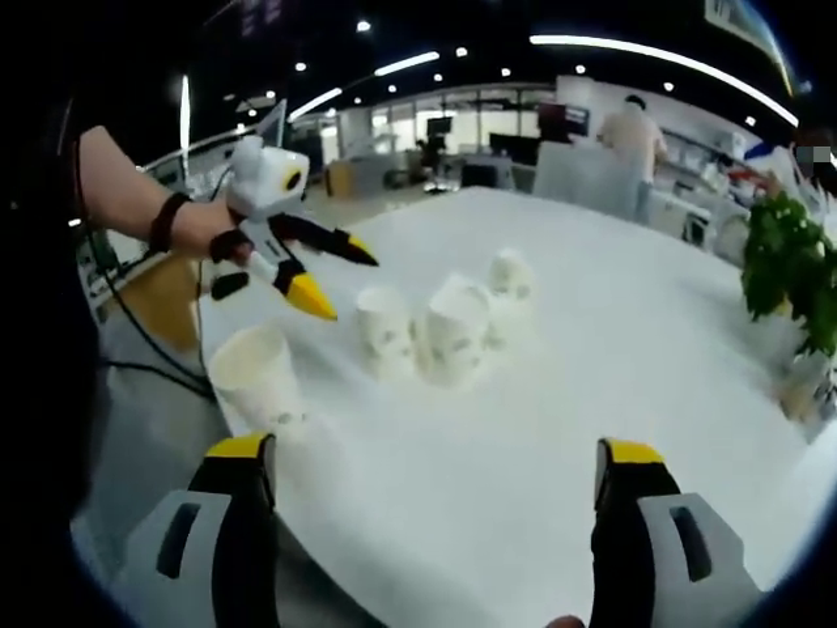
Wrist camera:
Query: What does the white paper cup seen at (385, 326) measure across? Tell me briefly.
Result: Maybe 0.050 m.
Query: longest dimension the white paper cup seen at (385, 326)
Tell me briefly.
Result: Maybe 0.096 m.
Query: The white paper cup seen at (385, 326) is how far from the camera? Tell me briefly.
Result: Approximately 0.254 m.
